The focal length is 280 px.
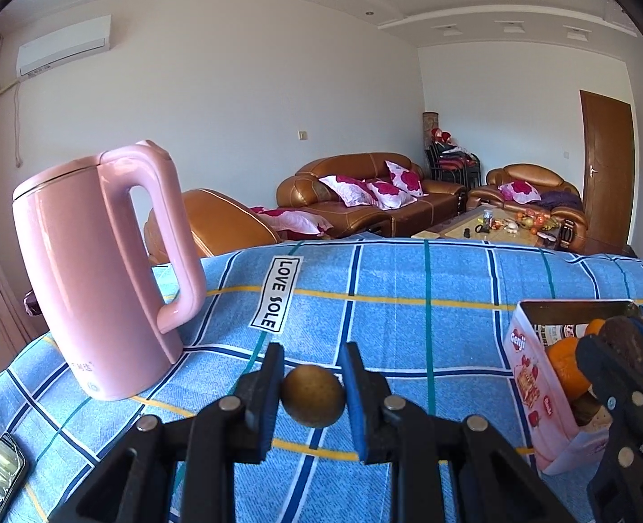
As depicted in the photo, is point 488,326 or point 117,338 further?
point 488,326

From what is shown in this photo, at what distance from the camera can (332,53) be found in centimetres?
245.4

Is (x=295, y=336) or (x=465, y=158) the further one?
(x=465, y=158)

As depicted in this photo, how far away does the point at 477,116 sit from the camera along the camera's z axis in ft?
10.52

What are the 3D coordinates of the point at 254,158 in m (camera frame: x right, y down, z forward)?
(-0.574, -0.902, 2.238)

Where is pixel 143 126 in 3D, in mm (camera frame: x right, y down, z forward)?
(-1296, -1033, 1546)

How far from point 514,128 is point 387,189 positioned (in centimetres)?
254.8

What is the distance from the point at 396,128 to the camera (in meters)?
3.38

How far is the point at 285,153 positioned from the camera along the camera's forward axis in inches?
95.47

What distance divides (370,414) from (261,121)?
2539 millimetres

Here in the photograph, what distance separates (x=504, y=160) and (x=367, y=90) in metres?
2.17

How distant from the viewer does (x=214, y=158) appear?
2.01m

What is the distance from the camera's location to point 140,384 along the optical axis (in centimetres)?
19.7

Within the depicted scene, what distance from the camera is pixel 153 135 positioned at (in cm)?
162.2

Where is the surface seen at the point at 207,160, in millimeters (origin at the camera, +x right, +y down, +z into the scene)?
(-904, -823, 1972)

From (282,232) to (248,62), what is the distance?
1822 millimetres

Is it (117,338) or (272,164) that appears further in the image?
(272,164)

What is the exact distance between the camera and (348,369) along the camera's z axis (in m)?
0.10

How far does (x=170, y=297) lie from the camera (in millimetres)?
331

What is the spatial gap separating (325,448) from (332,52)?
339.4 cm

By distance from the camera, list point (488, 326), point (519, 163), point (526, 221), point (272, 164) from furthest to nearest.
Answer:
point (519, 163), point (272, 164), point (526, 221), point (488, 326)

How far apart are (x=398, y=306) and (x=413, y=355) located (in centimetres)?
5.4

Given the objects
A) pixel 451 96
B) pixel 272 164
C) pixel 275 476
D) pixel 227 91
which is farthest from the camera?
pixel 451 96
